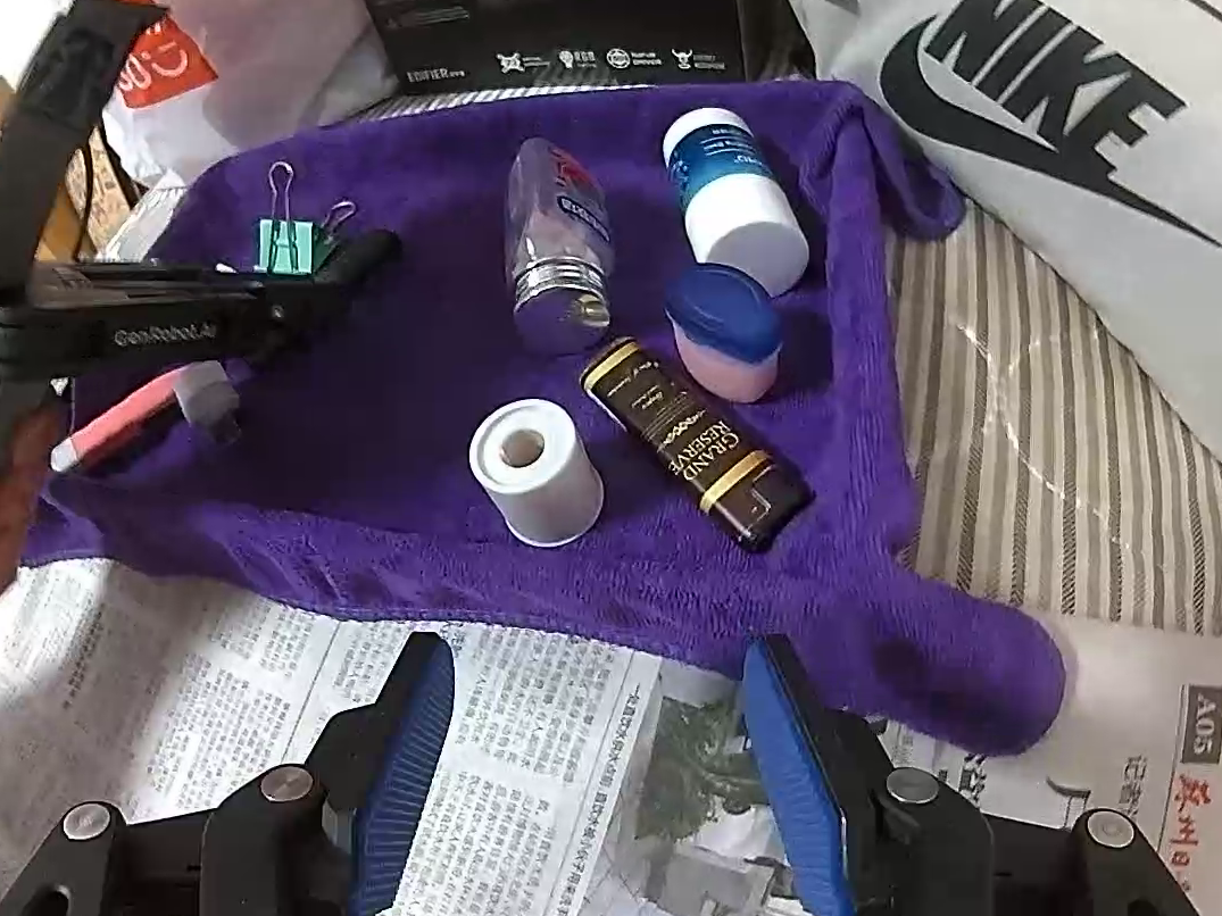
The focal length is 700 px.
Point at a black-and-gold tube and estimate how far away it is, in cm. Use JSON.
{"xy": [691, 442], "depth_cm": 18.7}
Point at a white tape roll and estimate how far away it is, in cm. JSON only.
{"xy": [532, 473], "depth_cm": 17.1}
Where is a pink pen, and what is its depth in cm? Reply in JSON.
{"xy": [113, 434], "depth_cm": 24.1}
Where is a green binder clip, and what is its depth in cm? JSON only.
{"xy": [289, 246], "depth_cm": 28.0}
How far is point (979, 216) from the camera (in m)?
0.229
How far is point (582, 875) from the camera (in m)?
0.150
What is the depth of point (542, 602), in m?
0.162
